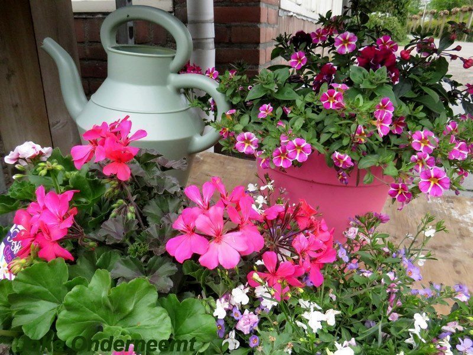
Q: With the gripper opened to 60 centimeters, will the green watering can fit between the fingers?
[a] No
[b] Yes
A: [b]
Q: Can you estimate how long the pink flower pot is?
[a] 9.4 centimeters
[b] 34.4 centimeters
[c] 14.5 centimeters
[d] 22.3 centimeters
A: [d]
Q: Set the gripper width for the watering can spout: how wide is it?
[a] 7.3 centimeters
[b] 3.8 centimeters
A: [b]
Q: width of the watering can handle @ (153,18)?
[a] 5.2 centimeters
[b] 3.0 centimeters
[c] 9.1 centimeters
[d] 15.8 centimeters
A: [d]
Q: Longest side of the watering can spout — how long?
[a] 8.8 centimeters
[b] 15.4 centimeters
A: [b]
